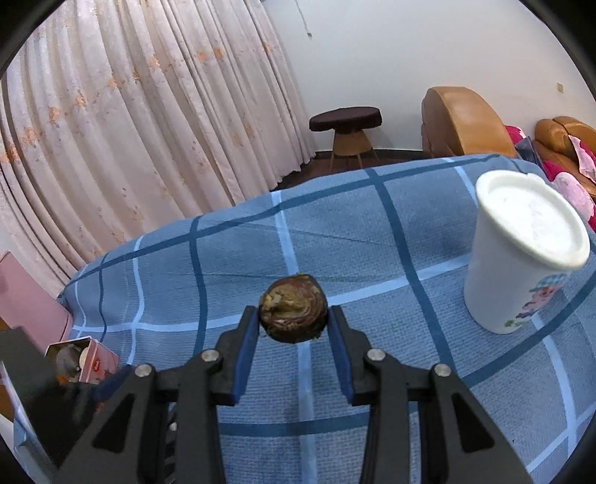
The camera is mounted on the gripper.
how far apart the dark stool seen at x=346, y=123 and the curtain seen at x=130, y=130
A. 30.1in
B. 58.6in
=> B.
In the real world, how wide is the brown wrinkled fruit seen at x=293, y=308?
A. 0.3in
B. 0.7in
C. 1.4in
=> C.
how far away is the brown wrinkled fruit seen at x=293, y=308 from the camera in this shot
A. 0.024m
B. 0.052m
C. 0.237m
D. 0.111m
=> D.
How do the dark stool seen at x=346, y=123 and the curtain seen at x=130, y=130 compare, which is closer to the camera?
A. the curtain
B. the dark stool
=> A.
